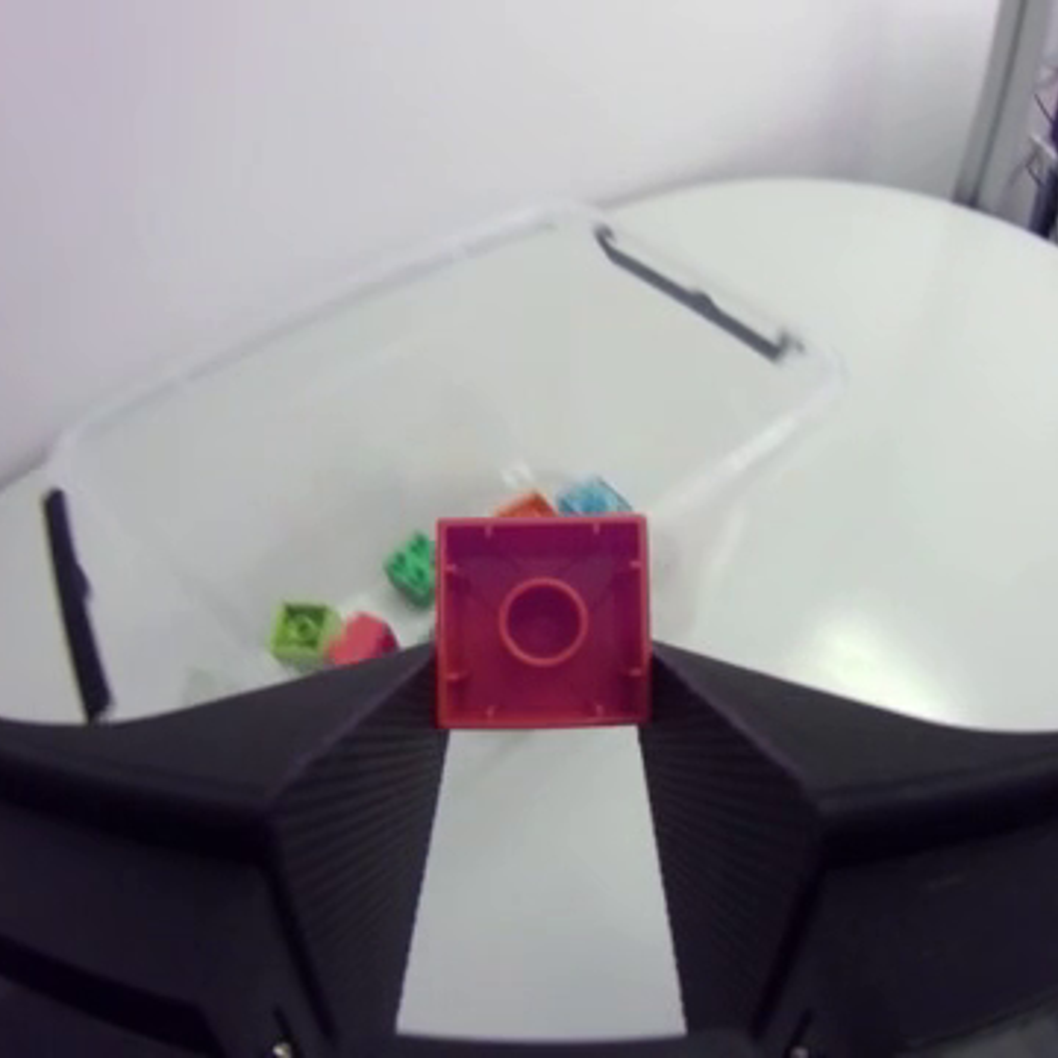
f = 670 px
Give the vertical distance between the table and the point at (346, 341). roughly 15.2 cm
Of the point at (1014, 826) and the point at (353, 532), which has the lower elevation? the point at (353, 532)
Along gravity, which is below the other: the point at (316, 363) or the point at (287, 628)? the point at (287, 628)
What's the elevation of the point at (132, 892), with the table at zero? roughly 28.3 cm
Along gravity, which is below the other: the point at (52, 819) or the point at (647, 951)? the point at (647, 951)
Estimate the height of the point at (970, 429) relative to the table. roughly 0.0 cm
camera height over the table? roughly 32.8 cm
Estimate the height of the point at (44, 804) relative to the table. roughly 28.5 cm
